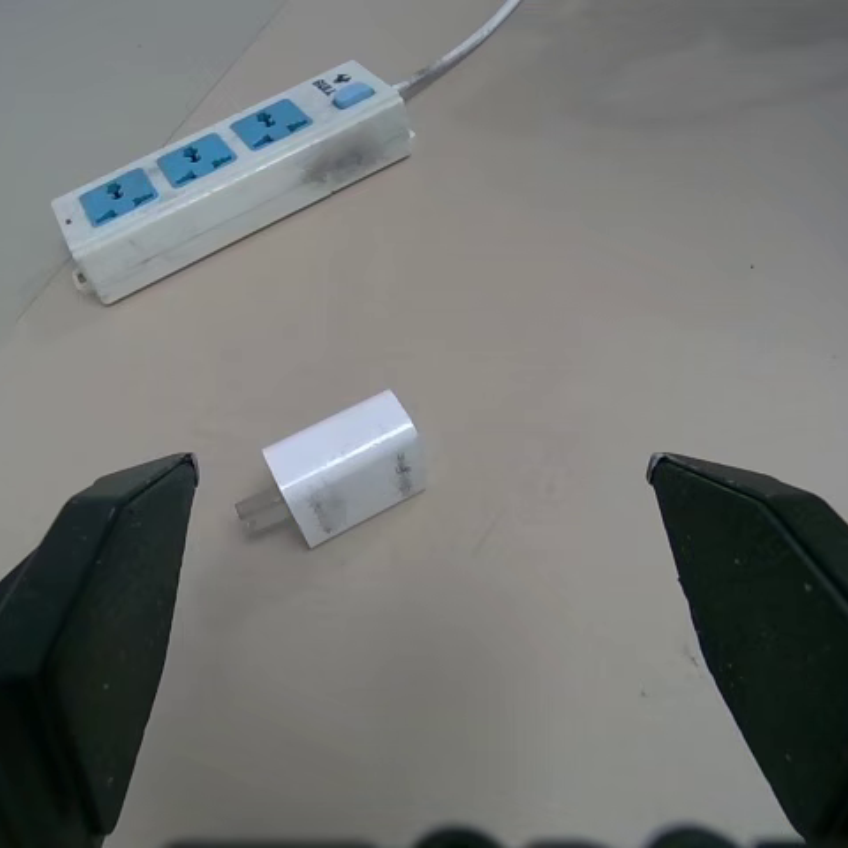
[request] Please work out how wide the white charger is. (in cm) Reply in plain English.
[reply] Approximately 3.7 cm.
